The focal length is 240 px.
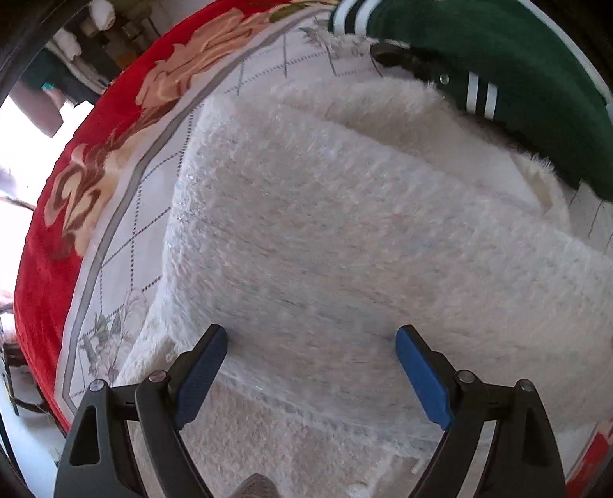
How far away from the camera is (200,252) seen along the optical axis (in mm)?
134

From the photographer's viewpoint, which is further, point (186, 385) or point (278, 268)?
point (278, 268)

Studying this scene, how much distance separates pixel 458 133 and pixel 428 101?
0.058m

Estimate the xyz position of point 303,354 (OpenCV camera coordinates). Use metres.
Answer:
(-0.002, 0.059, 0.123)

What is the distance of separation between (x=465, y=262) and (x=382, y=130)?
11.6cm

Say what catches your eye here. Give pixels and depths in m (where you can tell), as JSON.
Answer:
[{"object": "folded green garment", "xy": [503, 82]}, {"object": "fluffy white garment", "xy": [347, 238], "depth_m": 0.136}]

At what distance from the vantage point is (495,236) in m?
0.133

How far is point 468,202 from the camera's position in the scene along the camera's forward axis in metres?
0.143

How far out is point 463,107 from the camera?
0.181 metres

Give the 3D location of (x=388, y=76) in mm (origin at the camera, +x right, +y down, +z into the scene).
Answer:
(97, -210, 219)

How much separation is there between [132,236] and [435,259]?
263 millimetres

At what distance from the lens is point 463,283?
128 millimetres

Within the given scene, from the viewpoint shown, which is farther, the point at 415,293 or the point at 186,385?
the point at 415,293

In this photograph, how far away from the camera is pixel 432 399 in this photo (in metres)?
0.066

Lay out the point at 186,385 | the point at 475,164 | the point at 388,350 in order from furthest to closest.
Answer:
the point at 475,164
the point at 388,350
the point at 186,385

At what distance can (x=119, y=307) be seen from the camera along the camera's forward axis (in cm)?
17.5

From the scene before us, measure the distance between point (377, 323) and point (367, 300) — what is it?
1.4 centimetres

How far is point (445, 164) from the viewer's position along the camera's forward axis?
167 mm
